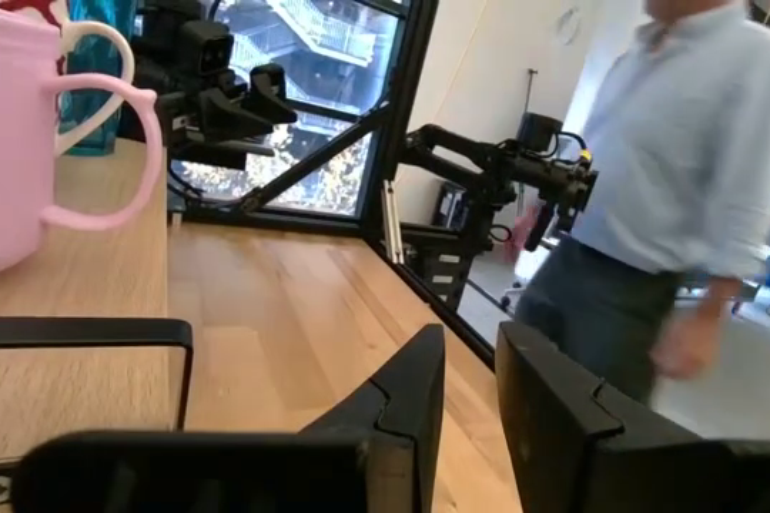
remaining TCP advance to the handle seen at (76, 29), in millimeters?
158 millimeters
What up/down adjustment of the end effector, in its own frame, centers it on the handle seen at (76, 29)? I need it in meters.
Up 0.09 meters
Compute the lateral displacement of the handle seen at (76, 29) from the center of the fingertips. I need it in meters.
Left 0.19 meters
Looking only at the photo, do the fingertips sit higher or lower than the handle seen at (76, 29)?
Lower
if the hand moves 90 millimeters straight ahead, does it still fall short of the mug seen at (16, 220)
No
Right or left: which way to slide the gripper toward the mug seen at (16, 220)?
Left
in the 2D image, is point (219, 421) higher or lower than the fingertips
Lower
